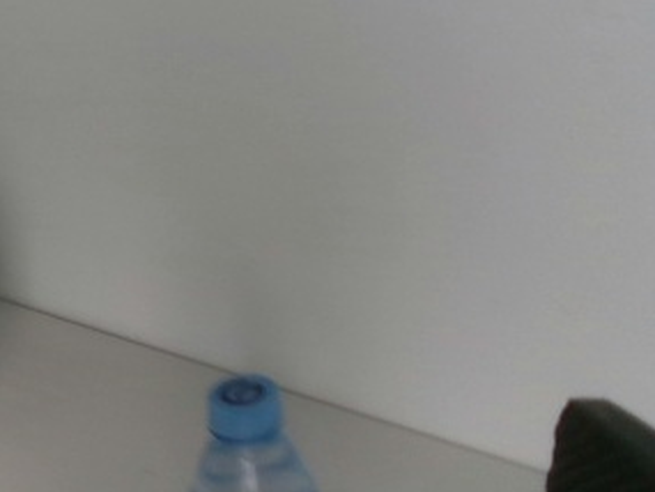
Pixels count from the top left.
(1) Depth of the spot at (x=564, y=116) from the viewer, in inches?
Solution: Somewhere near 21.3 inches.
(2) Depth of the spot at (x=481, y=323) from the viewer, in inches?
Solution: Somewhere near 24.5 inches.
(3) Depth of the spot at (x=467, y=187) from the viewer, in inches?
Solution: Somewhere near 23.0 inches.
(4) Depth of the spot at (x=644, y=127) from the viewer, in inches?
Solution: Somewhere near 20.7 inches.
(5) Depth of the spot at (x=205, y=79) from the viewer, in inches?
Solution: Somewhere near 25.1 inches.
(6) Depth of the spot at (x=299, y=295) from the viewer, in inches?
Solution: Somewhere near 26.8 inches.
